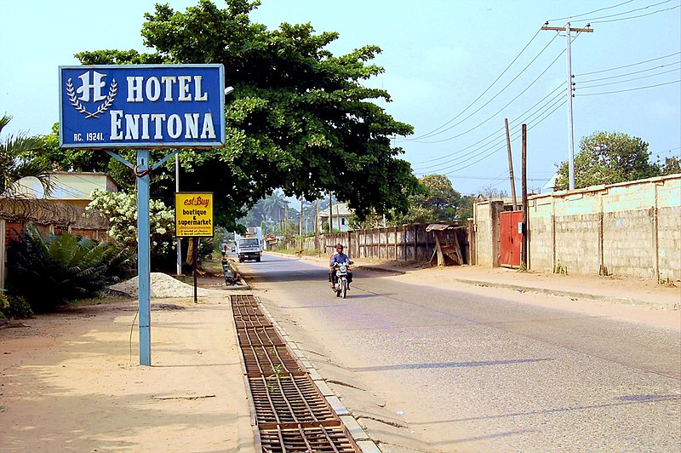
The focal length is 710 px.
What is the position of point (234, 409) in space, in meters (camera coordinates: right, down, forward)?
(-1.02, 1.75, 6.86)

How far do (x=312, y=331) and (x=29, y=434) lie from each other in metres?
8.55

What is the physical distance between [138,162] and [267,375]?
334 cm

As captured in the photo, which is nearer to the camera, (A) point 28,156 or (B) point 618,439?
(B) point 618,439

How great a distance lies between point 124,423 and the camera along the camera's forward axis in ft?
20.6

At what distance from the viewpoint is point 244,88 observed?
31.5 m

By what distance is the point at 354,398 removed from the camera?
765cm

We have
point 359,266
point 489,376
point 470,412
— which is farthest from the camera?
point 359,266

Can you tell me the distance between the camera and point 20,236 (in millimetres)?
16625

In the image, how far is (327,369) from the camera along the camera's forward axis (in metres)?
9.45

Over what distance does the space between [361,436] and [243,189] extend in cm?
2605

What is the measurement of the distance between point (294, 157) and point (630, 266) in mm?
14069

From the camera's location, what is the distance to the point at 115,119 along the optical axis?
31.5 feet

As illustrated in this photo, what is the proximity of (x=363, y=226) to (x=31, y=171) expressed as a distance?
207 feet

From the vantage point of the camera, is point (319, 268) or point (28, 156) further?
point (319, 268)

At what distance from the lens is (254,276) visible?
36.8 m

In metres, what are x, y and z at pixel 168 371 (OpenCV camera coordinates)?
(-2.17, 1.84, 9.05)

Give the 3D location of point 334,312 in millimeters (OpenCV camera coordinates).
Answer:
(-136, 2121, 17531)

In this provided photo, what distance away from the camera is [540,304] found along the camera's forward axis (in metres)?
18.2

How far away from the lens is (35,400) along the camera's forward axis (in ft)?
23.3

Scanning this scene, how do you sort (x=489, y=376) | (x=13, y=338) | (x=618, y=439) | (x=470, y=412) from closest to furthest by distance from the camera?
(x=618, y=439) < (x=470, y=412) < (x=489, y=376) < (x=13, y=338)

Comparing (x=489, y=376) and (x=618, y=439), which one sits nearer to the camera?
(x=618, y=439)

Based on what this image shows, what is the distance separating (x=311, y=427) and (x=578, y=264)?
72.4 feet
